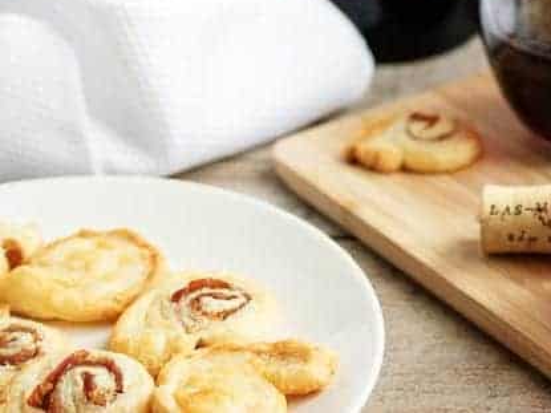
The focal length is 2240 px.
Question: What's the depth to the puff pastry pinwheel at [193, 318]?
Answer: Depth: 0.777 m.

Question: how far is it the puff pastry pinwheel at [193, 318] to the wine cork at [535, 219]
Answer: Roughly 0.135 m.

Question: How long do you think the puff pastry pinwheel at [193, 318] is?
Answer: I make the puff pastry pinwheel at [193, 318] about 0.058 m.

